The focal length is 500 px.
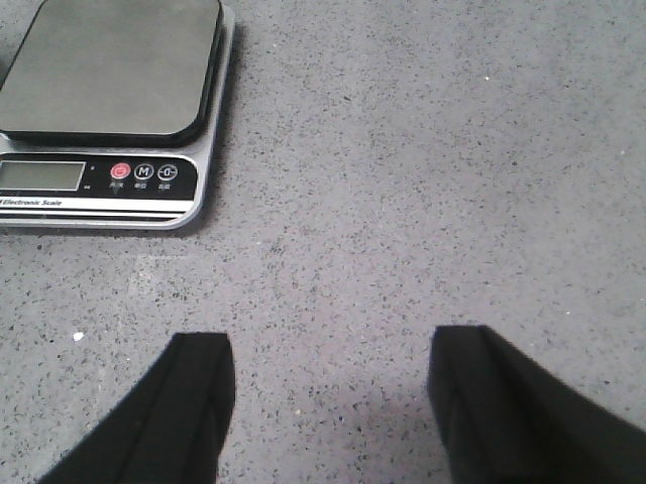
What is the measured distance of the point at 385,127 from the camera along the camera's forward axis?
1.173ft

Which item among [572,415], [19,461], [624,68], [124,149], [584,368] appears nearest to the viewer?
[572,415]

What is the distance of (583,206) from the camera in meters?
0.321

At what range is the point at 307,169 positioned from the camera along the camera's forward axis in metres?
0.338

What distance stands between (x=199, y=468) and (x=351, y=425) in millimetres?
188

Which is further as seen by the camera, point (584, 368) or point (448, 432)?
point (584, 368)

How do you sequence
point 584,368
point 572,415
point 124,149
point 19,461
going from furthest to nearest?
1. point 124,149
2. point 584,368
3. point 19,461
4. point 572,415

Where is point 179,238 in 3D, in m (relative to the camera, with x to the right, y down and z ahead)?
(-0.088, 0.005, 0.311)

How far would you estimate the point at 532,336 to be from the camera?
0.911 ft

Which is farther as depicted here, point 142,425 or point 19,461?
point 19,461

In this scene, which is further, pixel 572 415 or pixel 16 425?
pixel 16 425

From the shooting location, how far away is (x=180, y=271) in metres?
0.300

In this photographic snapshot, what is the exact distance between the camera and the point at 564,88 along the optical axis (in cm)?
37.6

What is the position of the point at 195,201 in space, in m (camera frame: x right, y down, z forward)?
(-0.075, -0.018, 0.300)

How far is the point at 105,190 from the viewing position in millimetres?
305

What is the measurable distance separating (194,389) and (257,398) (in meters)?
0.185

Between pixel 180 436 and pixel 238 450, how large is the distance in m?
0.191

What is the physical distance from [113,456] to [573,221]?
31.1 centimetres

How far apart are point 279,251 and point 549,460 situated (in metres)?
0.241

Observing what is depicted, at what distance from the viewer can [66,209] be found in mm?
299

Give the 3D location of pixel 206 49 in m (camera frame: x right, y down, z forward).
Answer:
(-0.079, -0.125, 0.347)

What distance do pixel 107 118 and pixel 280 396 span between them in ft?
0.663

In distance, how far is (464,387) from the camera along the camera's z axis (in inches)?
3.53
